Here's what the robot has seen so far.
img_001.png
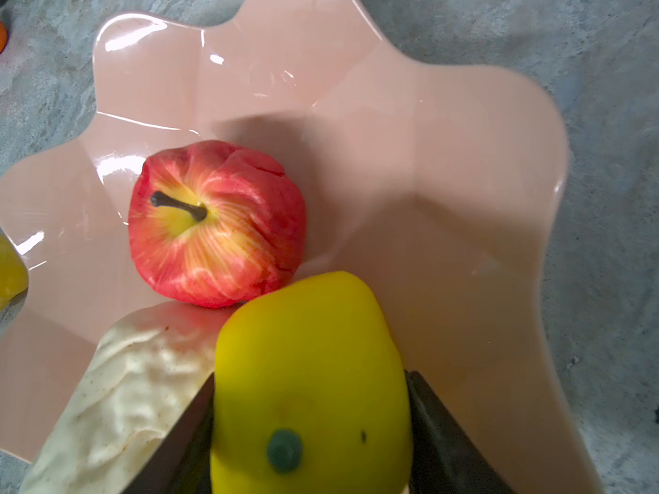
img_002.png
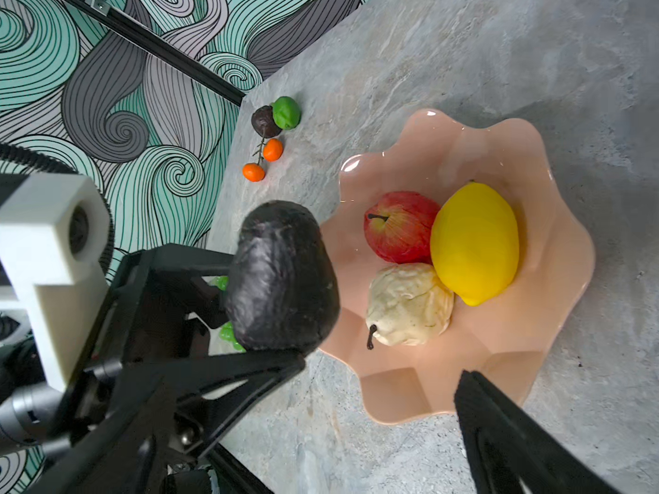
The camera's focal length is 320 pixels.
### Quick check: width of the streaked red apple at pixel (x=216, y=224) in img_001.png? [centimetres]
6.6

